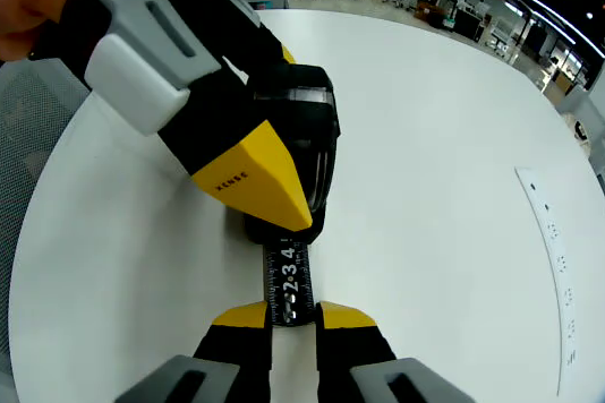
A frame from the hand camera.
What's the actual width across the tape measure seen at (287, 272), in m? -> approximately 0.023 metres
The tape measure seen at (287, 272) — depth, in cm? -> approximately 11.7 centimetres
